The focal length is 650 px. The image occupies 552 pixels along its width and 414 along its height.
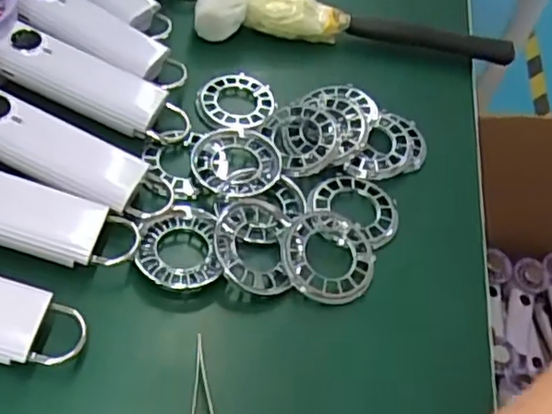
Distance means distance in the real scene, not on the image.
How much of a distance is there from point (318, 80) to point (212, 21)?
0.332ft

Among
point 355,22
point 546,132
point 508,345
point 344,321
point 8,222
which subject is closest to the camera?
point 8,222

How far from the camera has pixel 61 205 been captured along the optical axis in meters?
0.37

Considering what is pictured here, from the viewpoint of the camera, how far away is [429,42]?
552 millimetres

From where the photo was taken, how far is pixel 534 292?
4.186 feet

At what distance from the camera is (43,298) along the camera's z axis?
33.4 centimetres

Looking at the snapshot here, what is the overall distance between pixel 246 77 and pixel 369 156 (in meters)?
0.11

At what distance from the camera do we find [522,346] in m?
1.23

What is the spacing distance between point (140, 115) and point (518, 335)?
102.4 cm

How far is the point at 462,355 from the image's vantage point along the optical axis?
0.40 m

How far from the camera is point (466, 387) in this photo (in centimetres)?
41.0

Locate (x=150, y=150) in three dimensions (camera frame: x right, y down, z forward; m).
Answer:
(-0.085, -0.038, 0.437)

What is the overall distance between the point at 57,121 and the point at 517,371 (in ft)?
3.22

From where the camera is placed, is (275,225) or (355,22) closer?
(275,225)

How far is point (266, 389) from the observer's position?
40.2cm

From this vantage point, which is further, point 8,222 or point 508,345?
point 508,345

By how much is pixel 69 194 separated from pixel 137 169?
4.4cm

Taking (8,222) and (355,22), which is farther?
(355,22)

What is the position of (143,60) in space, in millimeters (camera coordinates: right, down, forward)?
(-94, -103, 456)

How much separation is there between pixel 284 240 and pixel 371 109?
136 millimetres

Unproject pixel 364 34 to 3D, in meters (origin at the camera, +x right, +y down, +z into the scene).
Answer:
(0.073, -0.144, 0.556)

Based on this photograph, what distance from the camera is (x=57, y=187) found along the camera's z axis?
0.38 meters

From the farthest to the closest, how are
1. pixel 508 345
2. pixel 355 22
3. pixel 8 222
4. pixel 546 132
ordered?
pixel 508 345 > pixel 546 132 > pixel 355 22 > pixel 8 222
